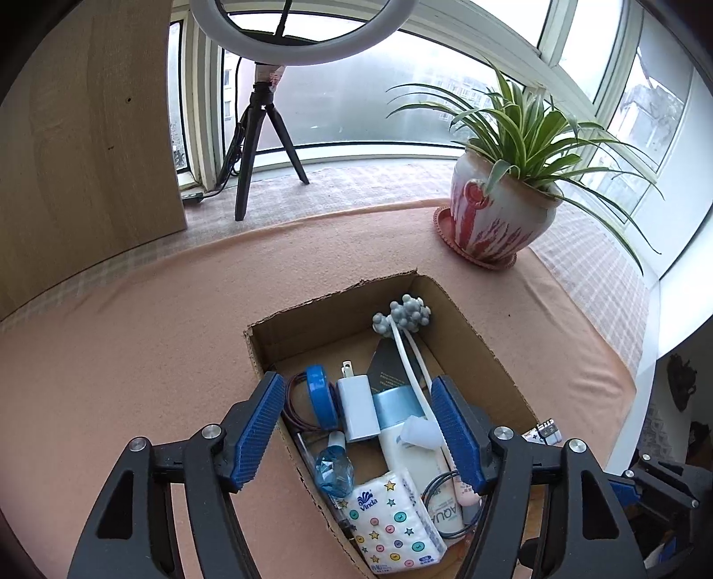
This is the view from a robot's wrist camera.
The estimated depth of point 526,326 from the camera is 31.7 cm.
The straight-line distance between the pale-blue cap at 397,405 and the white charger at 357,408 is 3.2 cm.
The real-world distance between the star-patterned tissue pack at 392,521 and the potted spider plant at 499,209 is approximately 32.3 cm.
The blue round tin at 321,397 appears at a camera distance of 17.8 cm.
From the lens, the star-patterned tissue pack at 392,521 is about 13.1 cm away.
